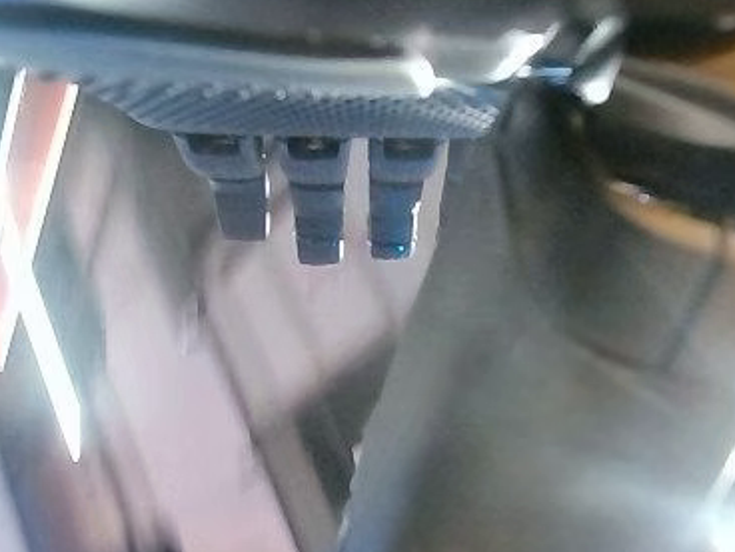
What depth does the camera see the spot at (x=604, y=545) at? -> 4.3in
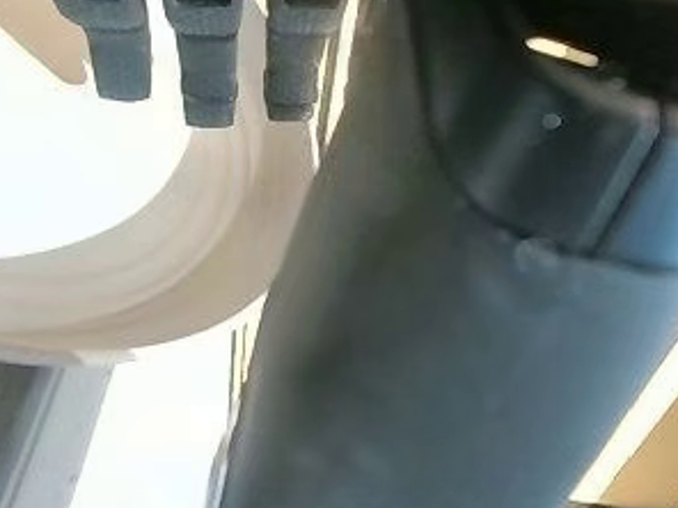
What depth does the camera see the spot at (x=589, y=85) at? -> 1.8in
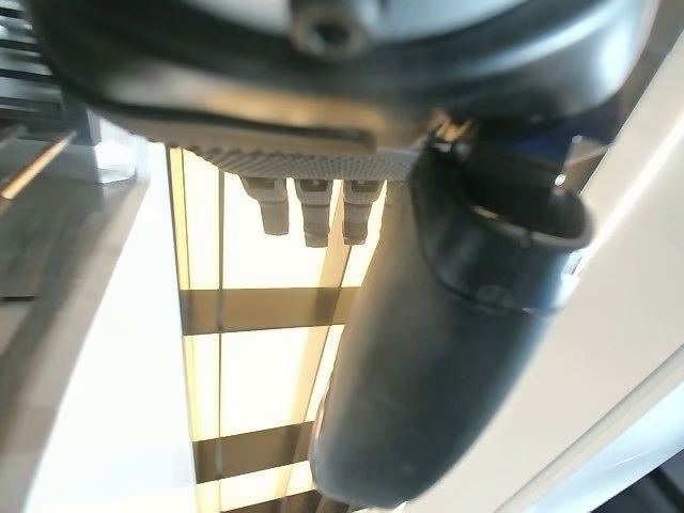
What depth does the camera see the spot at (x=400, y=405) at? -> 2.7in
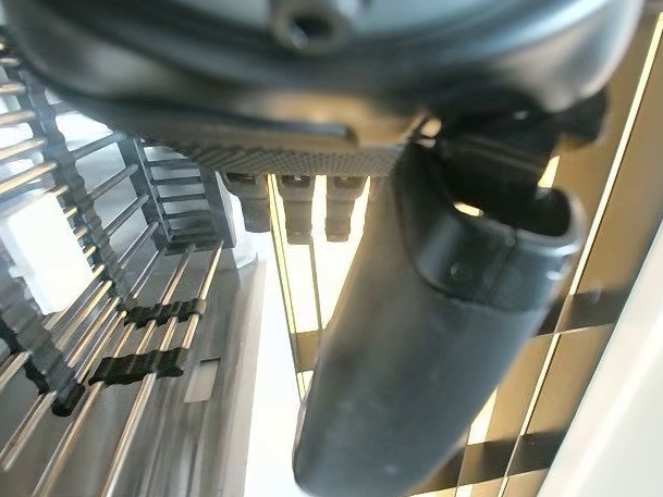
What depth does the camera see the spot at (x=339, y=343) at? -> 2.5in
